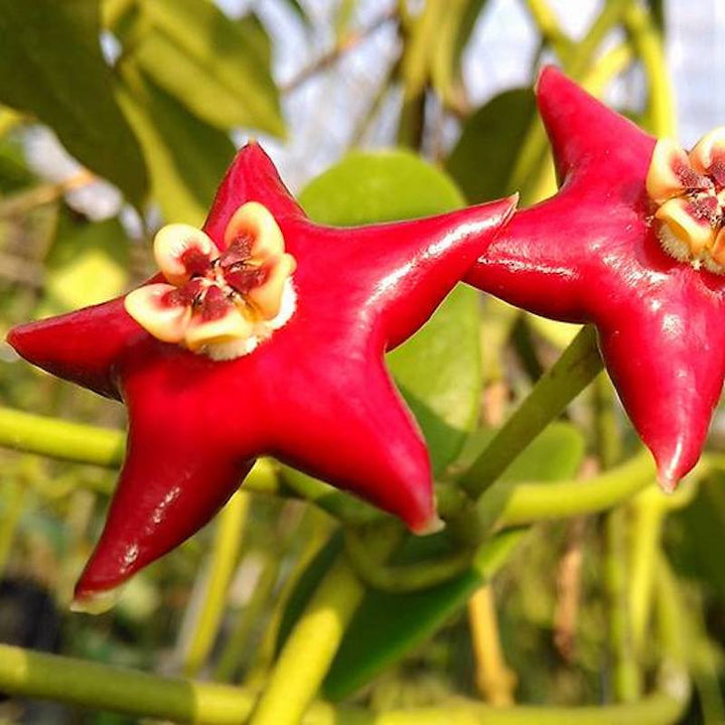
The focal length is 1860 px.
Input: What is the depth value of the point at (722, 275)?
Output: 13.0 cm
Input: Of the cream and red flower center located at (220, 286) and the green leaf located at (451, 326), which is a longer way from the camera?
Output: the green leaf
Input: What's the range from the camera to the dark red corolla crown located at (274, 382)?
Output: 12.4 cm
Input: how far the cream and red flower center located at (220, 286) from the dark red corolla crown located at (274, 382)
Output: 0.9 cm
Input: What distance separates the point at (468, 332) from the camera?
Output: 17.0 cm
